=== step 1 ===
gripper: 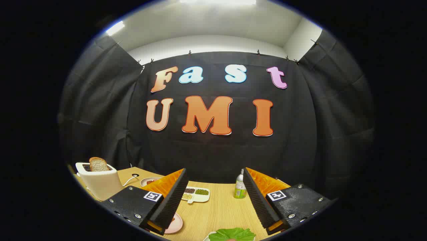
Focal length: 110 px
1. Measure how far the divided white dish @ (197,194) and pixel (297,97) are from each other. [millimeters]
1056
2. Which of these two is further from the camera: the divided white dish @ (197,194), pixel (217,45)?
pixel (217,45)
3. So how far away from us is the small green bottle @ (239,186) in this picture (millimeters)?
412
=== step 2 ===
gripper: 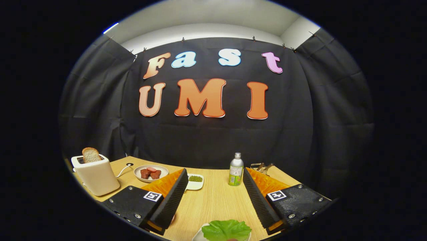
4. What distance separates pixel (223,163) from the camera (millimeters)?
758
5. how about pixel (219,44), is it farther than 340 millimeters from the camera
yes
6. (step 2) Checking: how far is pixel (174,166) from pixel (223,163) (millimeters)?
350
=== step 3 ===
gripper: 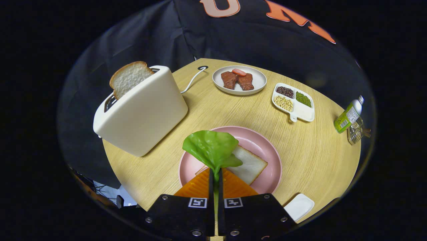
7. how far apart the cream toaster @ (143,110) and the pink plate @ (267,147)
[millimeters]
263
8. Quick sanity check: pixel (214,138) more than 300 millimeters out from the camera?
no
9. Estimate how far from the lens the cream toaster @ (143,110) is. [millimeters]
174
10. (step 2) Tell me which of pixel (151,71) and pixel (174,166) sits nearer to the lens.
pixel (174,166)
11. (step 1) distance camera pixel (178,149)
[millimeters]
817
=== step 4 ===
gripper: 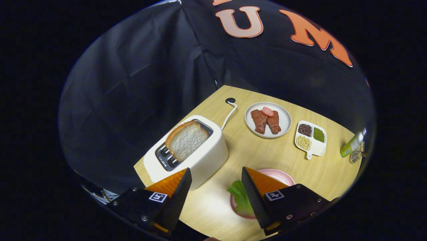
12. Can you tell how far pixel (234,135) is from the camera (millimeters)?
428
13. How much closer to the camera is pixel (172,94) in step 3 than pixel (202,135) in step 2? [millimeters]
554
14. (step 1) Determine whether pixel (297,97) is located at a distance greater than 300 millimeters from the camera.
yes
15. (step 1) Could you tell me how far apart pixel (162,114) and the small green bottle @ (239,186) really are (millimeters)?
868
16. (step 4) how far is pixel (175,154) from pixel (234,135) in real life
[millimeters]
278
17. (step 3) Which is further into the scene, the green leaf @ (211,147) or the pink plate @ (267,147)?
pink plate
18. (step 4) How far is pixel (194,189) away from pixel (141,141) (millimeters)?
705
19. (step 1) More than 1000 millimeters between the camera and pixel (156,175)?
no
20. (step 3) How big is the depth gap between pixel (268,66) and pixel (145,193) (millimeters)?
344
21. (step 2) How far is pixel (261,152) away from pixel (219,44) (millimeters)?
1139
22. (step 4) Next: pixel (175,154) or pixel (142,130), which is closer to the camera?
pixel (175,154)
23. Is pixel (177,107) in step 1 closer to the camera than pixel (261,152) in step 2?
no
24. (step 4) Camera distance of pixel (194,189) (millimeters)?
285
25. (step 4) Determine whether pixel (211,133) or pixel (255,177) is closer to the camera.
pixel (255,177)
